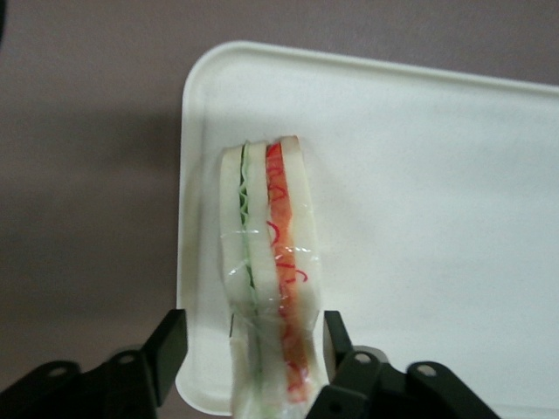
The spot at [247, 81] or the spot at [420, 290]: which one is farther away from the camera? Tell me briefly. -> I'd go with the spot at [420, 290].
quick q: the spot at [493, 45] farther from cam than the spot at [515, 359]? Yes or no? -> No.
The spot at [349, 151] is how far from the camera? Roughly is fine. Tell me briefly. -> The camera is 212 mm from the spot at [349, 151].
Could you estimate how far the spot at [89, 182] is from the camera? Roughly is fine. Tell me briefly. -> 213 mm from the camera.
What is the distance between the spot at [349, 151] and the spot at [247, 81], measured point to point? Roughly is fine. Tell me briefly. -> Approximately 75 mm.
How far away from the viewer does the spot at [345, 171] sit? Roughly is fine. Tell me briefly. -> That's 215 mm.
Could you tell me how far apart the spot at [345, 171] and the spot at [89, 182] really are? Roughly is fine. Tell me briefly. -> Roughly 162 mm.
